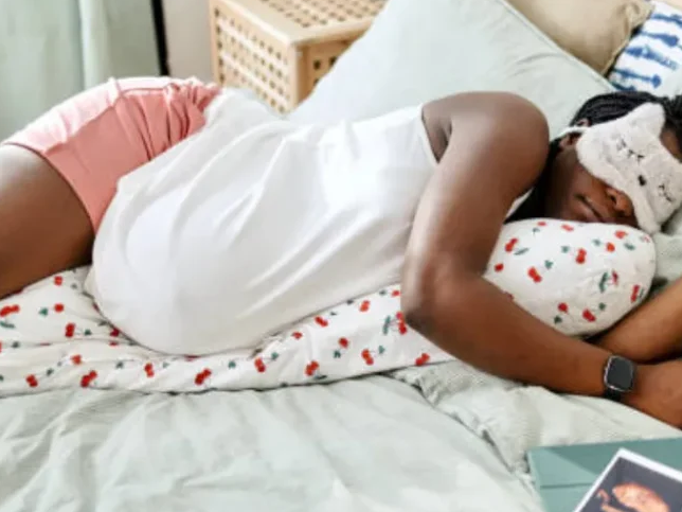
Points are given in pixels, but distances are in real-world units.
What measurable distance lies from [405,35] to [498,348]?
795 millimetres

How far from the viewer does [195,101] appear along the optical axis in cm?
166

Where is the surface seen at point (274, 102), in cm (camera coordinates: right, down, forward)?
(-15, -36, 244)

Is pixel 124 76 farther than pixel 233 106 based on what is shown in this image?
Yes

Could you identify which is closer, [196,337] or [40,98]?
[196,337]

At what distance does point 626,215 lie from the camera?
143cm

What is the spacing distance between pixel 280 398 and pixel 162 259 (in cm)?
25

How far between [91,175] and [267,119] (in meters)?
0.31

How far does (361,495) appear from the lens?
1.18 meters

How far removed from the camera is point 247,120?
5.33 feet

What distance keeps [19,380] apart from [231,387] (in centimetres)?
28

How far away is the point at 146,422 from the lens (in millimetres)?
1324

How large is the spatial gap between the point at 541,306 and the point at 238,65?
1446 mm

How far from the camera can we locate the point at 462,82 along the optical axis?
5.83 feet

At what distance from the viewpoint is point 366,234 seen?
1418 mm

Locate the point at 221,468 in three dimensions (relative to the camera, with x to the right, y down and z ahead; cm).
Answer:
(-14, 25, 124)

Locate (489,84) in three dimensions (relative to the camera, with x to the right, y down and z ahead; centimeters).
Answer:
(25, -29, 174)

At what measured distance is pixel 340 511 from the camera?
1.16 metres

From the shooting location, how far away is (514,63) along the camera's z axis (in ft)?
5.74

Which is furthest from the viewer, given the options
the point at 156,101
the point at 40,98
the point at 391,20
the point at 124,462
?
the point at 40,98

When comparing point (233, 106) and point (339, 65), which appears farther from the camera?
point (339, 65)

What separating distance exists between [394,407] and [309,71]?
45.3 inches

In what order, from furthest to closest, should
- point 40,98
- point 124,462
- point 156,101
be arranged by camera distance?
point 40,98
point 156,101
point 124,462
